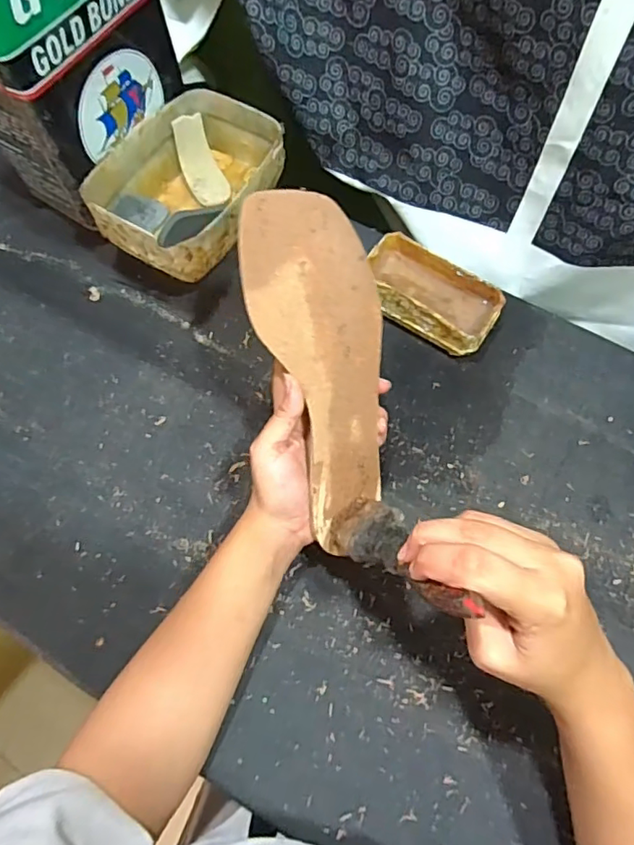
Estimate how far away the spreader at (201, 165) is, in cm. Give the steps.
Opposite edges: (180, 115), (217, 206)
Physical size ≈ 10.1 cm
Apparent size = √((217 − 180)² + (206 − 115)²) = 98 px
Focal length ≈ 550 px
Depth = focal length × physical size ÷ apparent size = 550 × 10.1 ÷ 98 = 56.7 cm
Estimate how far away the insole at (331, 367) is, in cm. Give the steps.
Opposite edges: (253, 194), (343, 554)
Physical size ≈ 24.6 cm
Apparent size = √((343 − 253)² + (554 − 194)²) = 371 px
Depth = focal length × physical size ÷ apparent size = 550 × 24.6 ÷ 371 = 36.5 cm
